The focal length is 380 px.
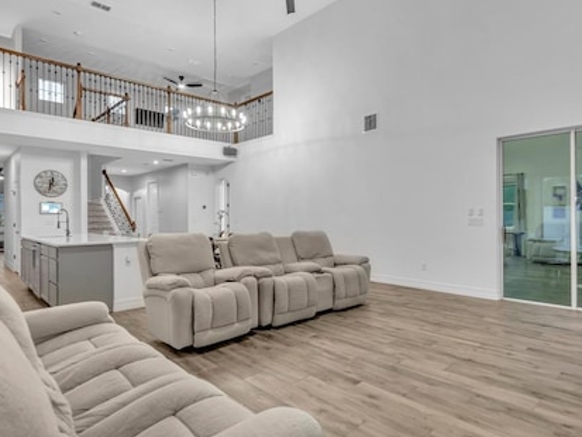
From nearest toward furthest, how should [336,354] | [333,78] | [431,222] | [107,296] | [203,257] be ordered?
[336,354], [203,257], [107,296], [431,222], [333,78]

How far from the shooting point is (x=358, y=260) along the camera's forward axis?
4881 millimetres

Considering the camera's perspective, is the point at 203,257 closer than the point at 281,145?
Yes

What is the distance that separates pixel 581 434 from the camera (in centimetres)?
195

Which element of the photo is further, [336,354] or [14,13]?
[14,13]

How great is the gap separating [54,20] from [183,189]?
186 inches

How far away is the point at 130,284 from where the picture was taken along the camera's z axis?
16.5ft

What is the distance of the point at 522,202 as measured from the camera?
4890 mm

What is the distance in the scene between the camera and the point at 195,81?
39.9 ft

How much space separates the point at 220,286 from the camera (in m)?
3.62

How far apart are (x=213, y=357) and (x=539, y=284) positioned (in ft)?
14.1

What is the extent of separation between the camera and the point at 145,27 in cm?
871

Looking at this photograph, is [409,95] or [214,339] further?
[409,95]

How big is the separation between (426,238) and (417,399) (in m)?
3.72

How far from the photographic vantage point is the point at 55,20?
8.60 meters

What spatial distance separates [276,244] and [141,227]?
34.9 feet

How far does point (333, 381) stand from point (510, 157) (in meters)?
4.10

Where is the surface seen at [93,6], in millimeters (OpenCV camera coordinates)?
(-3942, -4261, 7801)

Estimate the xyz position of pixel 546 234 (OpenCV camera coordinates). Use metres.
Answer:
(3.31, 0.21, 4.68)

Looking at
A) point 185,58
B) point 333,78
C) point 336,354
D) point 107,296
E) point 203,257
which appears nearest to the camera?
point 336,354

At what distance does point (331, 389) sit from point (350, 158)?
5.14 metres

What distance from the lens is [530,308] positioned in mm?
4507

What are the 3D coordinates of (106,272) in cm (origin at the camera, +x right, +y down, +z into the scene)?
(-230, 68, 483)
